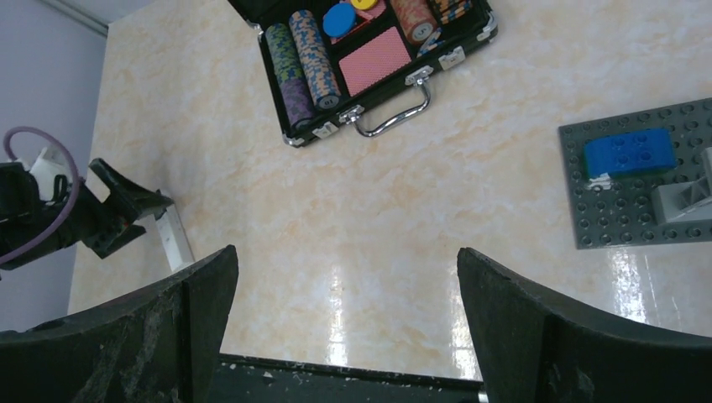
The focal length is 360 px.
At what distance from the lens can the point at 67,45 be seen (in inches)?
32.18

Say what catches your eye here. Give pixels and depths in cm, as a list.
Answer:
- grey baseplate (638, 192): 33.2 cm
- remote (172, 239): 60.1 cm
- blue brick (630, 153): 31.0 cm

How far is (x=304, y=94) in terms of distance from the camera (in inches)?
19.45

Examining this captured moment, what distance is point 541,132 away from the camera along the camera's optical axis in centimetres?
39.0

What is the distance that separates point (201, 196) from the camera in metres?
0.607

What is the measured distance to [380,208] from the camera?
0.458 metres

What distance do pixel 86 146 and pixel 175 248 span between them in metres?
0.453

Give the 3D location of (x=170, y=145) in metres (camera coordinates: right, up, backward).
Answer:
(-0.343, 0.108, -0.667)

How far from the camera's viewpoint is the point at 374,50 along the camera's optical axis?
47.8cm

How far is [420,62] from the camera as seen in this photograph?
0.426m

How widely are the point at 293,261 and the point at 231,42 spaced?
0.416 m

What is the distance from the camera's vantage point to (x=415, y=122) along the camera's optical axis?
0.458m

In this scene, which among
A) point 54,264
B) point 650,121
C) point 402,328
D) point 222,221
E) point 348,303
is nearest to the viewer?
point 650,121

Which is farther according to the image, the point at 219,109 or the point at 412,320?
the point at 219,109

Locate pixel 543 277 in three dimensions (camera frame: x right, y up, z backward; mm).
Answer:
(189, -74, -365)

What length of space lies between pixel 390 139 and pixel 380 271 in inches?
6.60

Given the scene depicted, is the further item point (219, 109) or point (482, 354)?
point (219, 109)

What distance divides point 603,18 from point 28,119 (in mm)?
1005
